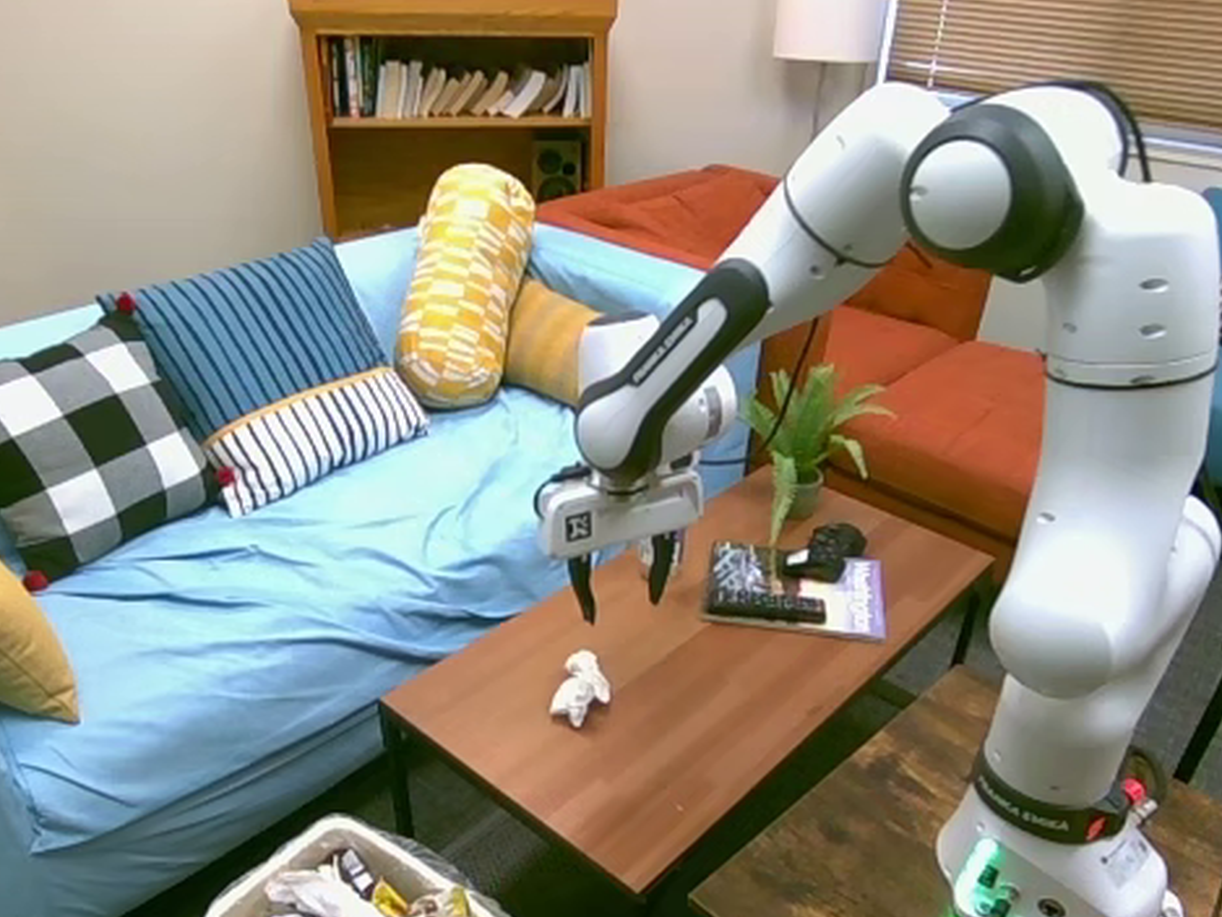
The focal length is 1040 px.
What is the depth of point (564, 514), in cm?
111.9
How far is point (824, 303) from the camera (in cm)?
86.2
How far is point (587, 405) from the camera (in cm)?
97.0
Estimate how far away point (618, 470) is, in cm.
97.1
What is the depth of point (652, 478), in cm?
112.7
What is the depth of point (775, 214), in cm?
83.3
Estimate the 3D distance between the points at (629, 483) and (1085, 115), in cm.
46.7
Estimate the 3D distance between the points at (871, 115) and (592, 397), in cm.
33.6
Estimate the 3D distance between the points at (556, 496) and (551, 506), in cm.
1.4
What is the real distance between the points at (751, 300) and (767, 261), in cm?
3.3
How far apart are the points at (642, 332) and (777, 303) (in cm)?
22.0
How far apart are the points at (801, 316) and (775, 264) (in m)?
0.054
